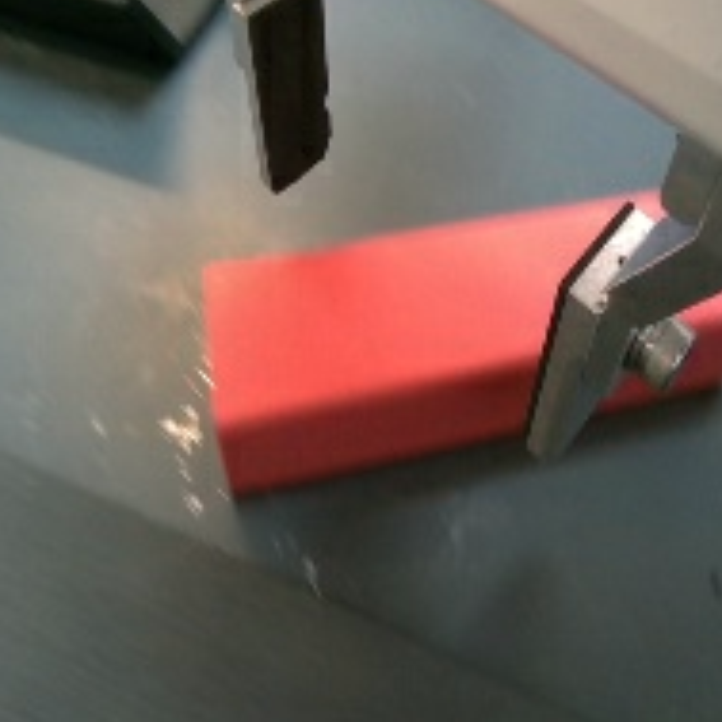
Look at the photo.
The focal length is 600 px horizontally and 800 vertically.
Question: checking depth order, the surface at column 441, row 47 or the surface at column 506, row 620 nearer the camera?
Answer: The surface at column 506, row 620 is nearer.

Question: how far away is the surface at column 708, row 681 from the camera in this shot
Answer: Somewhere near 5.4 in.

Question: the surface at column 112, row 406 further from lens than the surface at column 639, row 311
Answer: Yes

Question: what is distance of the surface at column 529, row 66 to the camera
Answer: Its depth is about 10.2 in.

